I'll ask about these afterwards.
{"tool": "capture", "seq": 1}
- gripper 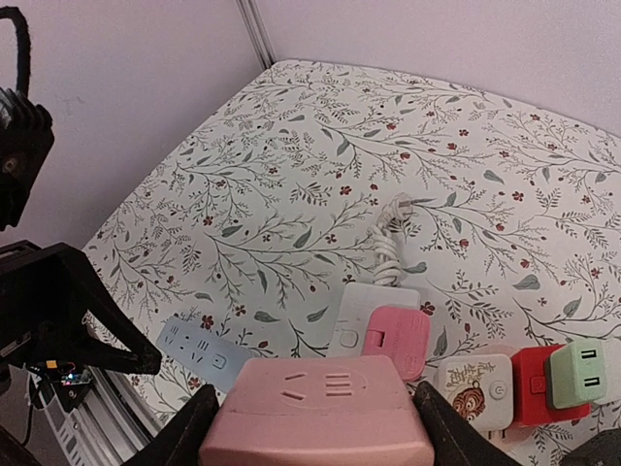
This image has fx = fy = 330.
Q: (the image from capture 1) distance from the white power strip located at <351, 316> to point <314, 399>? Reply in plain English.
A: roughly 0.228 m
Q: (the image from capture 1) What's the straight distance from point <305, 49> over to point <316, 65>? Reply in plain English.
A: About 0.053 m, straight-line.
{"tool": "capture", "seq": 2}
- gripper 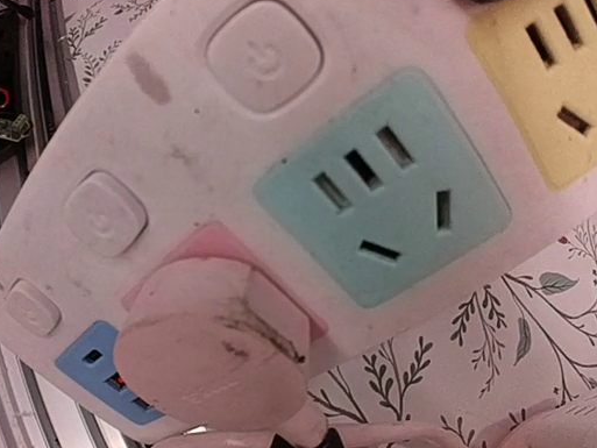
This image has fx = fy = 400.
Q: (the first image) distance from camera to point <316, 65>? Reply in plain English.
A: The camera is 0.695 m from point <316, 65>.
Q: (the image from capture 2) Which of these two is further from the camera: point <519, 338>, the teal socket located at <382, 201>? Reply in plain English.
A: It would be point <519, 338>.
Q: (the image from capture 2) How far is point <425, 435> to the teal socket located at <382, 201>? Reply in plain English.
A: Estimated: 0.150 m.
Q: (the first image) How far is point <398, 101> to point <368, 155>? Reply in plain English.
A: approx 0.150 m
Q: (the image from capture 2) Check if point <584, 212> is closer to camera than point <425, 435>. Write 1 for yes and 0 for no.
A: 1
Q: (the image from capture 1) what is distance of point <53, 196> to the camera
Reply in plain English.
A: Roughly 0.493 m.
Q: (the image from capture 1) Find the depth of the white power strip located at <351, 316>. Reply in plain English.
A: Looks like 0.312 m.
